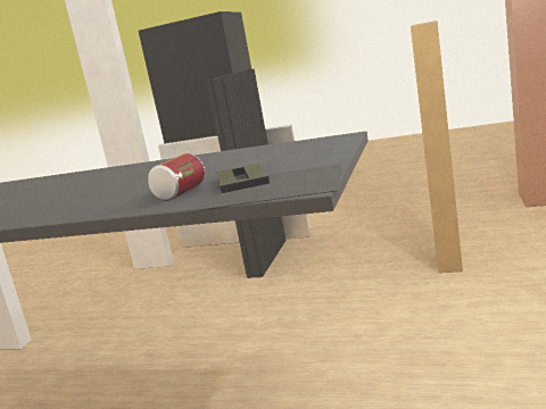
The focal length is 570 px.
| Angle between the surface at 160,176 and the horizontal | 90° |
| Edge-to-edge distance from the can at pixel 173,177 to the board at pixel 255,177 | 27mm |
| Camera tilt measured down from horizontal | 15° |
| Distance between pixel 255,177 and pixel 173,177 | 161mm |
